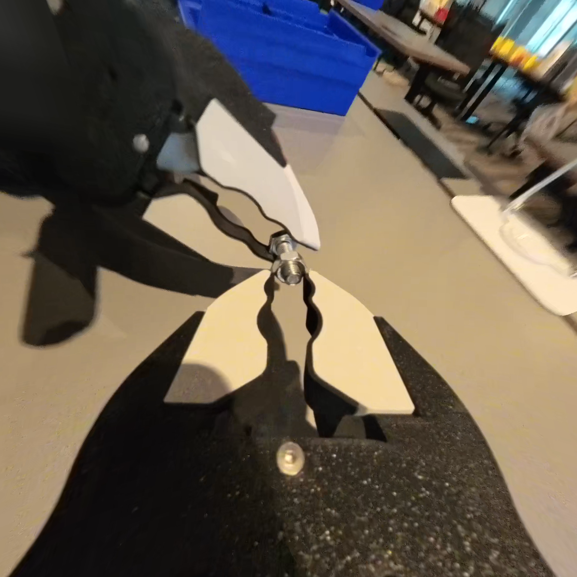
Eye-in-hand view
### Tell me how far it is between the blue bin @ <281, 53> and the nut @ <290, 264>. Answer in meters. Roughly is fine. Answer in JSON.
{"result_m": 0.40}

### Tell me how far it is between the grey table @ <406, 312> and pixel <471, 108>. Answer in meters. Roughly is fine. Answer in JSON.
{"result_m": 5.09}

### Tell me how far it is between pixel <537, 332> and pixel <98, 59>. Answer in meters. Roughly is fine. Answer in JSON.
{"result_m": 0.43}

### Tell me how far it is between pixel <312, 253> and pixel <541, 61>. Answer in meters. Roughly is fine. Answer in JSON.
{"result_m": 4.80}

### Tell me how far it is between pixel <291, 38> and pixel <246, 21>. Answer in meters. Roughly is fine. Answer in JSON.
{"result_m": 0.07}

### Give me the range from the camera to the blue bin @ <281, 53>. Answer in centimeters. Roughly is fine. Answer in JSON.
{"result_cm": 36}

